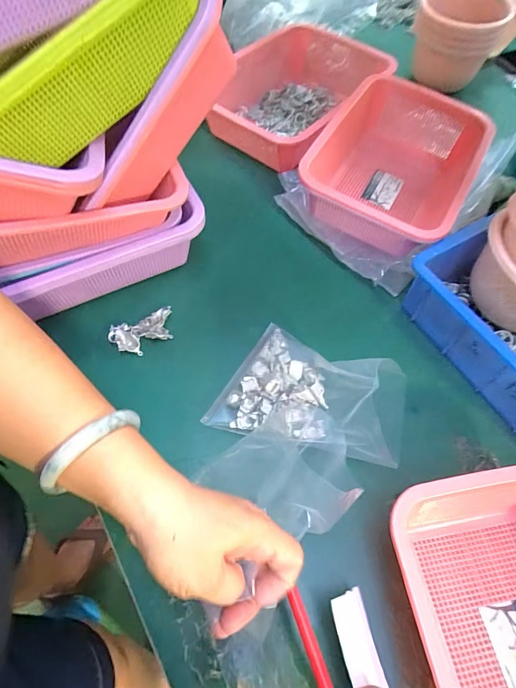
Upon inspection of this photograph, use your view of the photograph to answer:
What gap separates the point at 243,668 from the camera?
12.79 inches

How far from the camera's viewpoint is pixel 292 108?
70.5 centimetres

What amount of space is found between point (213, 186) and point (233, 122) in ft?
0.349

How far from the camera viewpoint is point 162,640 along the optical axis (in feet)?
1.107

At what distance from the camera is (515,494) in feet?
1.182

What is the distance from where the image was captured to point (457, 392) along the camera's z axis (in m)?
0.454

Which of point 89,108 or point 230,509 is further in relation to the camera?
point 89,108

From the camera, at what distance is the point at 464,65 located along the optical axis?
2.202 ft

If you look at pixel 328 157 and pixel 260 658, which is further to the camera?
pixel 328 157

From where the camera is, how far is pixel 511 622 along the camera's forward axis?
33.9cm

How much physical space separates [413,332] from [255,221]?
11.44 inches

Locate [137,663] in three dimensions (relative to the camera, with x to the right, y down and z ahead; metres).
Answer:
(-0.188, 0.500, 0.618)

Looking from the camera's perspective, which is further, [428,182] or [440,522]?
[428,182]

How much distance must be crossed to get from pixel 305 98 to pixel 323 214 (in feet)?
1.134

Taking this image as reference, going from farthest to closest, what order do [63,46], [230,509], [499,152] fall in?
[499,152], [63,46], [230,509]

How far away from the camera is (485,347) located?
1.354ft

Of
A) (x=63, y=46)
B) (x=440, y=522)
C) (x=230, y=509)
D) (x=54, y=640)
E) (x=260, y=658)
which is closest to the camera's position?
(x=230, y=509)

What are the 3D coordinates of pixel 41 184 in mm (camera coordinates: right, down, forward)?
(-175, -129, 320)

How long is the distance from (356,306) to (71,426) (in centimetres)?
38.0

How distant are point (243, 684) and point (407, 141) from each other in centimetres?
72.6

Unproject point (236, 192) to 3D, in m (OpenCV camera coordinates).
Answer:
(-0.035, -0.247, 0.645)

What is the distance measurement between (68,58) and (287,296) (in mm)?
329

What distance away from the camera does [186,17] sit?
13.02 inches
